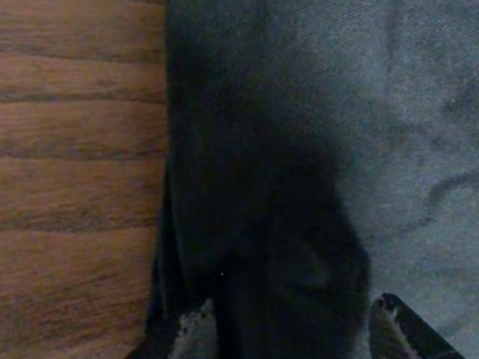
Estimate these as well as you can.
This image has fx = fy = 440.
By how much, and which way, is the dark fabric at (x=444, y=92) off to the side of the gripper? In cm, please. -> 4.5 centimetres to the right.
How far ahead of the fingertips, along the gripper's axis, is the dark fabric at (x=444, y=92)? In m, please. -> The dark fabric at (x=444, y=92) is 0.053 metres ahead.
